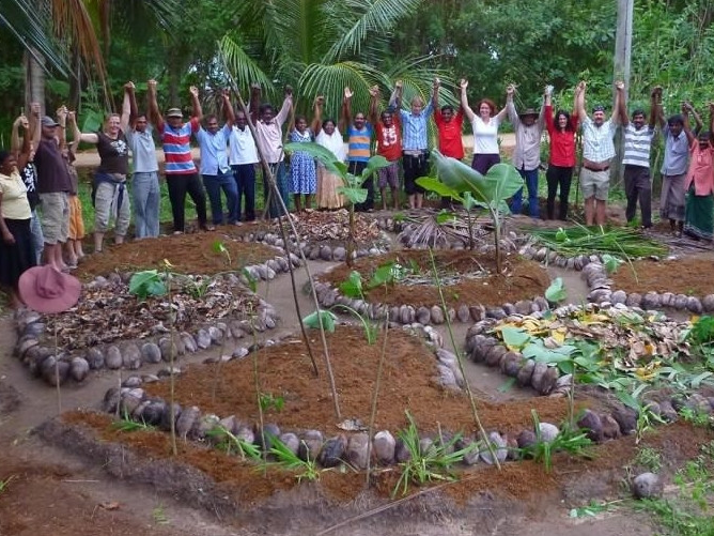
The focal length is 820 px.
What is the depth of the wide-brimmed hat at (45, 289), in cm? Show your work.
Edge pixels: (18, 288), (81, 288)
True size ≈ 36.4 cm
Size in the image = 81 − 18 = 63 px
Distance from the camera = focal length × true size / size in the image = 820 × 36.4 / 63 = 473.8 cm
